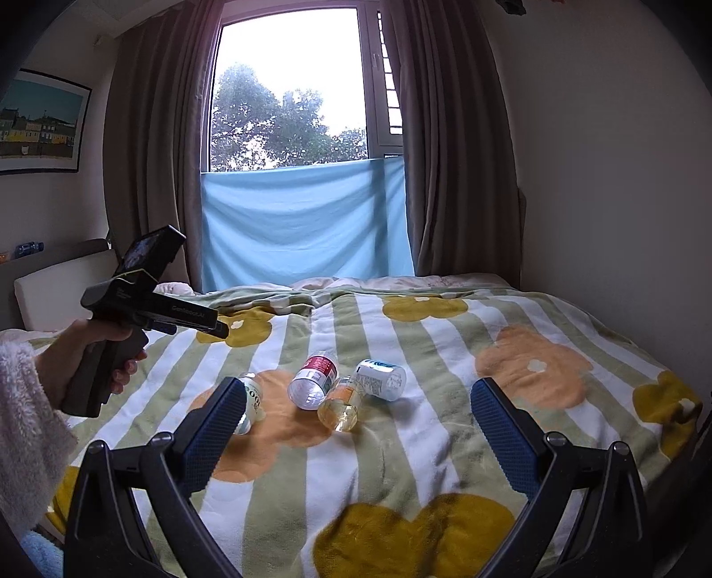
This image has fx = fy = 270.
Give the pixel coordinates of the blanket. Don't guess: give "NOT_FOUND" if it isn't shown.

(445, 436)

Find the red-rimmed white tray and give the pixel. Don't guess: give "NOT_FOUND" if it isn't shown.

NOT_FOUND

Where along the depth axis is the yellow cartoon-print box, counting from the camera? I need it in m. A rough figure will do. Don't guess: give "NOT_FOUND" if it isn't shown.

NOT_FOUND

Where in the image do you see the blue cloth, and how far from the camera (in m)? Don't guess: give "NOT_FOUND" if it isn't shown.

(303, 222), 1.25 m

